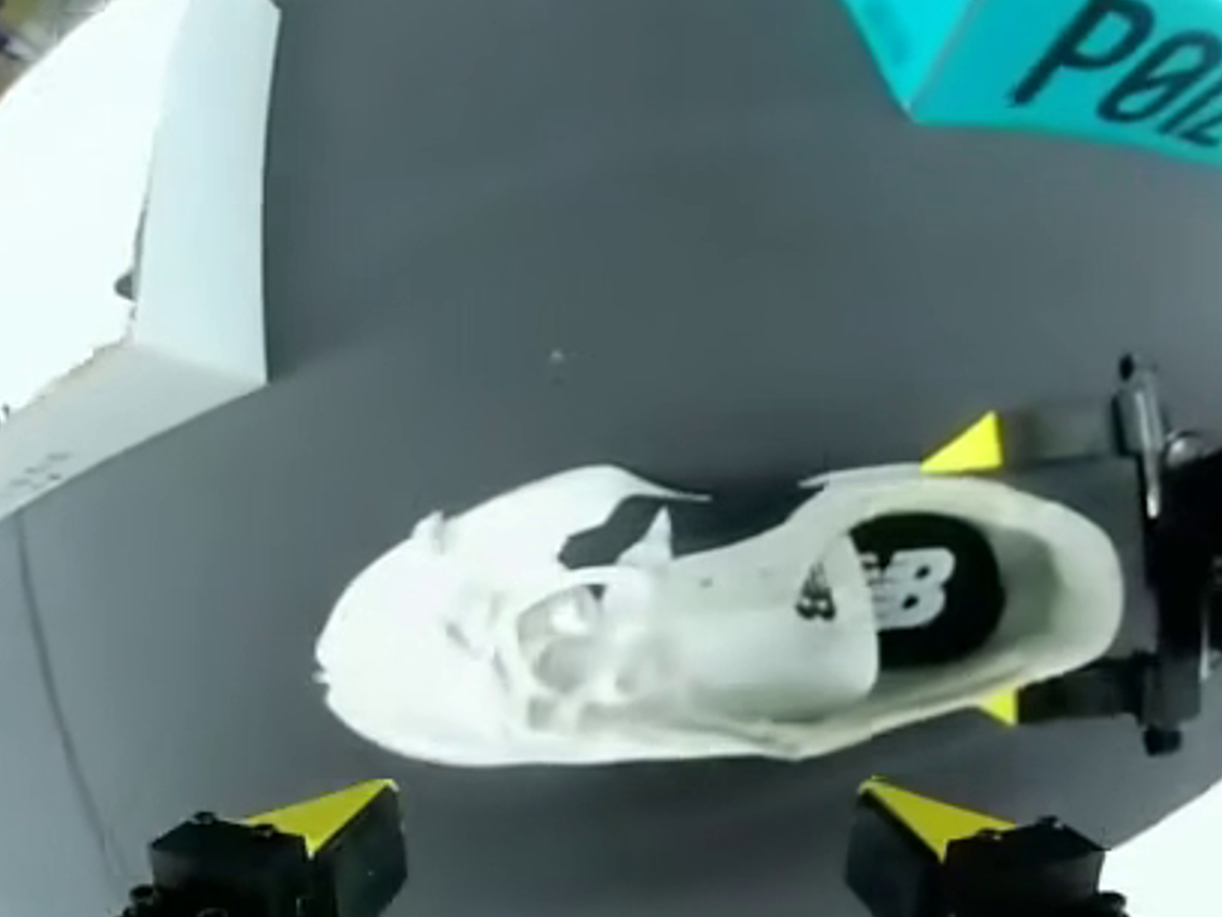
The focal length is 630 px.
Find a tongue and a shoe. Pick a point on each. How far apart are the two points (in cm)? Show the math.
Tongue: pixel (774, 645), depth ~ 17.8 cm
Shoe: pixel (603, 615), depth ~ 18.9 cm
Difference in the image plane ~ 5.0 cm
Depth difference = 18.9 - 17.8 = 1.1 cm
Total distance = sqrt(difference in the image plane**2 + depth difference**2) = sqrt(5.0**2 + 1.1**2) = 5.1 cm
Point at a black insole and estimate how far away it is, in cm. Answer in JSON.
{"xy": [935, 576], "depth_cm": 22.0}
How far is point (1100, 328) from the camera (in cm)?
24.6
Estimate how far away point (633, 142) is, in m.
0.252
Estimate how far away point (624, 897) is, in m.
0.276
